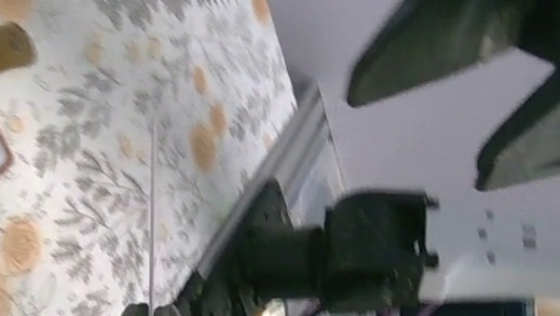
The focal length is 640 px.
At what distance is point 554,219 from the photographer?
1.559ft

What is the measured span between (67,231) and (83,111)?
0.076 m

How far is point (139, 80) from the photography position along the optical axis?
0.440 m

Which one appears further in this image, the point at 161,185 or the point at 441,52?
the point at 161,185

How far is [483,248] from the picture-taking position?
46.4cm

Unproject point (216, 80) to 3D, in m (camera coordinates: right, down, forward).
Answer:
(-0.056, -0.065, 0.554)

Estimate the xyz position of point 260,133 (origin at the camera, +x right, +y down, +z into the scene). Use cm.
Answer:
(-2.1, -2.2, 62.5)

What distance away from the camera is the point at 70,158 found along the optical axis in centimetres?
35.7

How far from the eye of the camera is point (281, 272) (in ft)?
1.679

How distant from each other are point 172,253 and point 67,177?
11.7 centimetres

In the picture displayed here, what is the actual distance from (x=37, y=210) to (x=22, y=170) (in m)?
0.023

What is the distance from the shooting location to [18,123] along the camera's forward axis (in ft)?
1.061

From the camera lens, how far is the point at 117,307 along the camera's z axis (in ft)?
1.235

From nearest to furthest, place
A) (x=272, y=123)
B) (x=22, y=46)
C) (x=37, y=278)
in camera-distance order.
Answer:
1. (x=22, y=46)
2. (x=37, y=278)
3. (x=272, y=123)

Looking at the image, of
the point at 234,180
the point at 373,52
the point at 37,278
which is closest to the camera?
the point at 373,52

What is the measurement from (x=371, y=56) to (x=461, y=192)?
656 mm

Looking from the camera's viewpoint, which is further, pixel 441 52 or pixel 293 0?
pixel 293 0

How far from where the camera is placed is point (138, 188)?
0.417 meters

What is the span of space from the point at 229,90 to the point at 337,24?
223 millimetres

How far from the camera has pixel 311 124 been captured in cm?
76.1

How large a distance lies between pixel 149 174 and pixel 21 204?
127 millimetres

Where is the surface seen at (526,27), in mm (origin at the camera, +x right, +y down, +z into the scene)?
(77, -40, 226)

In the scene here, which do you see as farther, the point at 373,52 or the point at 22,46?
the point at 22,46
